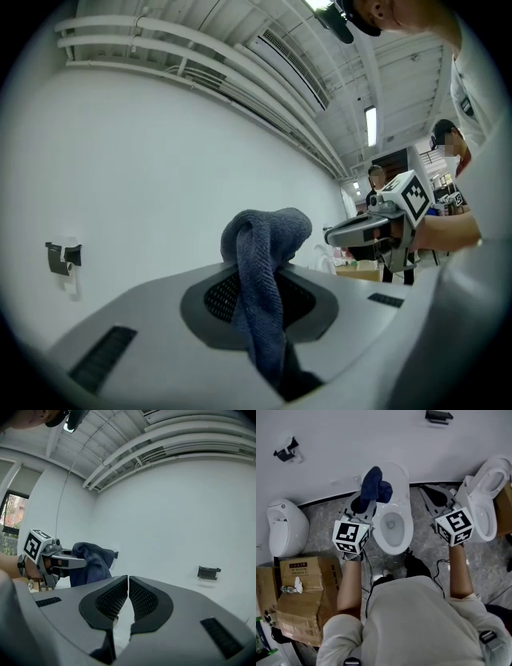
Depth estimate for the point at <277, 160>, please. Answer: 1.49 m.
Depth of the point at <195, 230> from the viewer? Answer: I'd say 0.67 m.
What's the range from the camera to the point at <337, 181>? Answer: Looks like 3.99 m.
Checking: how far is the point at <208, 155> from my camera right now? Answer: It's about 0.85 m away.
Straight-line distance, the point at <159, 134> to the point at <277, 160>? Answer: That's roughly 1.27 m.
How far from the point at <337, 181> is the point at <195, 230>? Answer: I get 4.88 m.
What distance separates the point at <305, 184> from the point at <292, 136>? Answer: roughly 0.86 m
